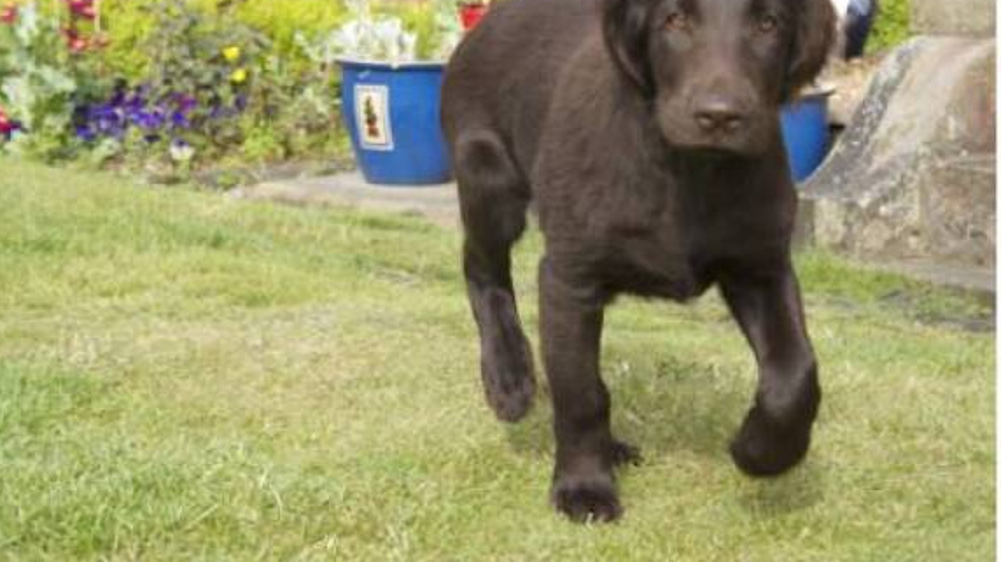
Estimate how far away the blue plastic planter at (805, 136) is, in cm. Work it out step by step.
Edge pixels: (805, 92), (802, 180)
Real size ≈ 37.8 cm
Size in the image = sqrt((805 - 802)^2 + (180 - 92)^2) = 88 px
Focal length ≈ 1820 px
Depth = focal length * real size / size in the image = 1820 * 37.8 / 88 = 781.8 cm
